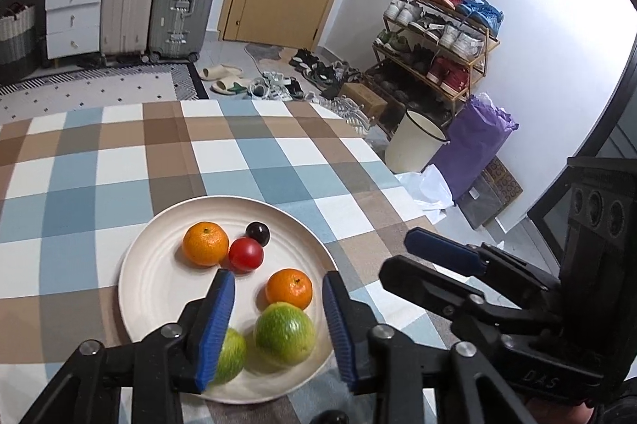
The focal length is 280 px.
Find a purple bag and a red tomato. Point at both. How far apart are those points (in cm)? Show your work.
Purple bag: at (482, 127), depth: about 101.0 cm
Red tomato: at (247, 253), depth: about 24.8 cm
Difference across the image: about 103.1 cm
Depth difference = 101.0 - 24.8 = 76.2 cm
Total distance = sqrt(difference across the image^2 + depth difference^2) = sqrt(103.1^2 + 76.2^2) = 128.2 cm
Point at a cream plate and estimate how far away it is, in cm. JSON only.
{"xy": [158, 280], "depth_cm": 22.7}
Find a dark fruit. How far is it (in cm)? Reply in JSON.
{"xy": [257, 230], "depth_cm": 27.1}
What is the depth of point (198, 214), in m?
0.275
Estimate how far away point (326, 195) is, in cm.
37.6
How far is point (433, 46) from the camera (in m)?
1.259
